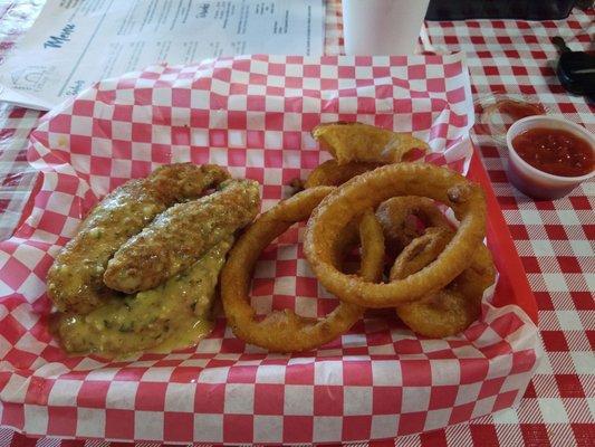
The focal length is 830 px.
I wonder if the fried food piece located at (118, 228) is further away from the camera than point (267, 34).
no

depth from camera for the onion ring located at (377, 195)
In cm, please.
41.8 centimetres

What is the distance between the camera and point (245, 157), in cm?
50.7 centimetres

Where along the depth axis is point (401, 41), counting from the camera, in cm?
57.4 centimetres

Looking at this photo, what's the depth of point (5, 96), in cm?
56.0 centimetres

